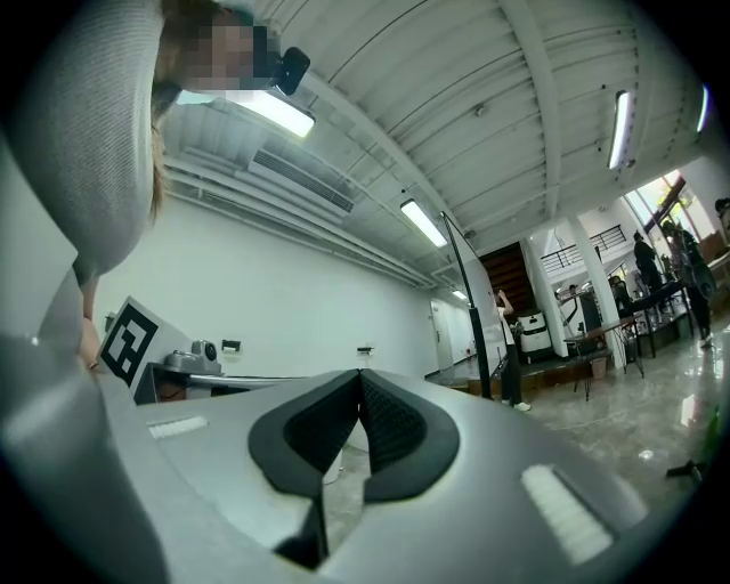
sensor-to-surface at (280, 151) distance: 1.3 m
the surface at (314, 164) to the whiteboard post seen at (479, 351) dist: 2.1 m
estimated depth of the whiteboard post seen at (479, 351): 0.6 m
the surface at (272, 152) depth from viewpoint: 1.3 m
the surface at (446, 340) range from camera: 4.3 m
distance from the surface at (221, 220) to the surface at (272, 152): 1.0 m
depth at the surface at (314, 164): 1.6 m
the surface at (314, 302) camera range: 2.1 m
